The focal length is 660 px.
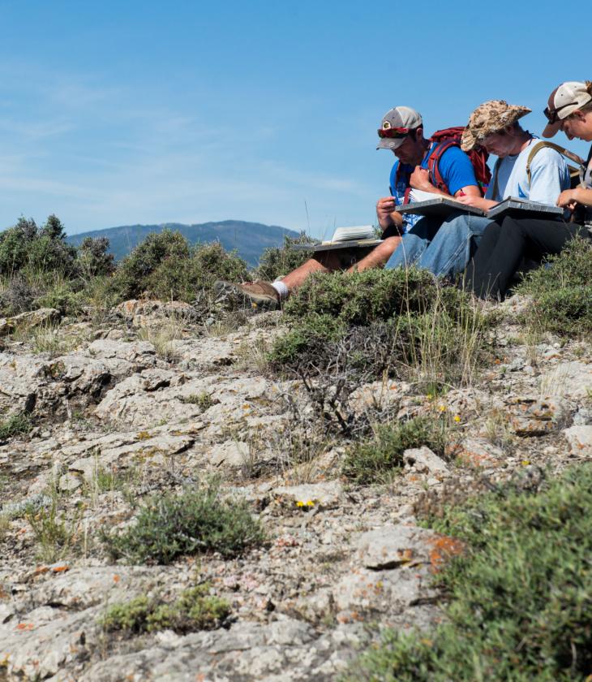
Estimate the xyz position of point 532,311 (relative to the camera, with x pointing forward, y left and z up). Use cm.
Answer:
(570, -203, 25)

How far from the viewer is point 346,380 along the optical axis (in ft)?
14.3

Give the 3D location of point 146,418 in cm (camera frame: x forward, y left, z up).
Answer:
(530, 119, -62)

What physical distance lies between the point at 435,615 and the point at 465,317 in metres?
3.57

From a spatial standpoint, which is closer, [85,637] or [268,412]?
[85,637]

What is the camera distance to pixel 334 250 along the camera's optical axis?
796 cm

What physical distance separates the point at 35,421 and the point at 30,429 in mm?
203

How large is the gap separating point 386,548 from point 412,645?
60cm

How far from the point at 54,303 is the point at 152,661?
303 inches

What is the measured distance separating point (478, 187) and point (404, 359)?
99.8 inches

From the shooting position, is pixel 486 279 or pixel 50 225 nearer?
pixel 486 279

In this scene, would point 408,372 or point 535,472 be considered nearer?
point 535,472

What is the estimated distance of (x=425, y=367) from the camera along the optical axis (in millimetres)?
4863

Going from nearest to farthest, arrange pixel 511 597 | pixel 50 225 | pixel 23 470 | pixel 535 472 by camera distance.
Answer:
pixel 511 597 < pixel 535 472 < pixel 23 470 < pixel 50 225

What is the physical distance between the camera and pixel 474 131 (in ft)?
21.2

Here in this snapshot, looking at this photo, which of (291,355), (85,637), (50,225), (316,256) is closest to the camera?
(85,637)

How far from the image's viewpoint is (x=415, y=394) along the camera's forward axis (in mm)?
4656

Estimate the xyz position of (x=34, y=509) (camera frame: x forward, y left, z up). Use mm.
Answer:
(3791, 1494, -962)

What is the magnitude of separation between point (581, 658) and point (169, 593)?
1516mm

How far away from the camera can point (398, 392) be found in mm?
4707

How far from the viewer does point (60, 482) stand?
415 centimetres

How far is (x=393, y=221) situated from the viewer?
290 inches

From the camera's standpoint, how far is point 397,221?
7.37 metres
